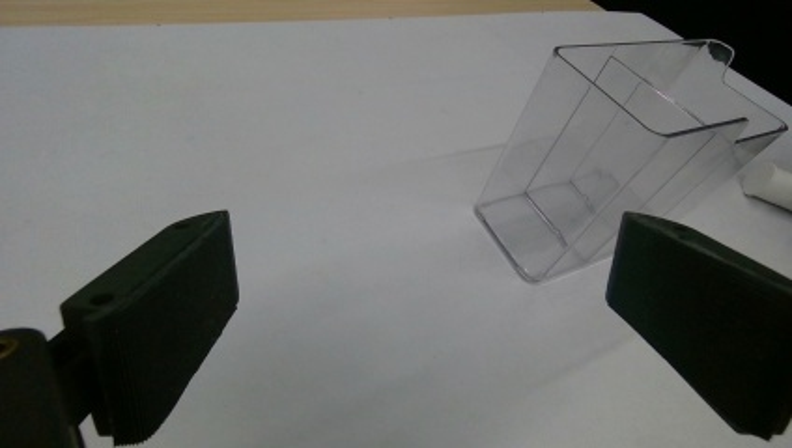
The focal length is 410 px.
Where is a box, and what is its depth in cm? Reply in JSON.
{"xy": [615, 168], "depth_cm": 16.1}
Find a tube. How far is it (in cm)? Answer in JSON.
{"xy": [770, 183], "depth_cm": 29.7}
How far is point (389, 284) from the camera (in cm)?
20.0
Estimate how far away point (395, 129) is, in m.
0.278
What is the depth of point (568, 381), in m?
0.187
